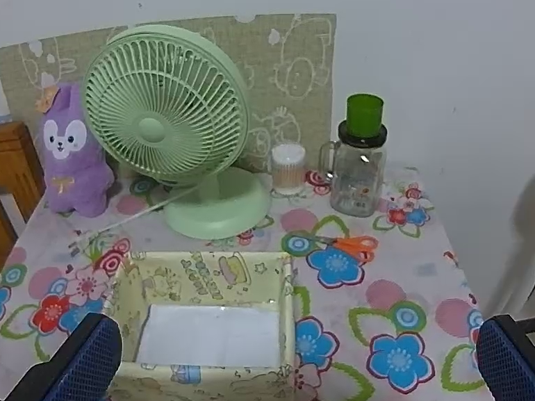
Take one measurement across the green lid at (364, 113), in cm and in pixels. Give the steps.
Physical size: about 6.3 cm
Edges: (363, 138), (365, 94)
Size in the image = sqrt((365 - 363)^2 + (138 - 94)^2) = 44 px
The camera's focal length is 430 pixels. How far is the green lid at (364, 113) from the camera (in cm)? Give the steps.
Distance = focal length * physical size / size in the image = 430 * 6.3 / 44 = 61.6 cm
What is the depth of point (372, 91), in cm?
70.6
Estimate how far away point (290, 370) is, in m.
0.361
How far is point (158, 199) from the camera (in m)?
0.710
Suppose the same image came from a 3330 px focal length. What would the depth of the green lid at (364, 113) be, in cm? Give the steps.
Distance = focal length * physical size / size in the image = 3330 * 6.3 / 44 = 476.8 cm
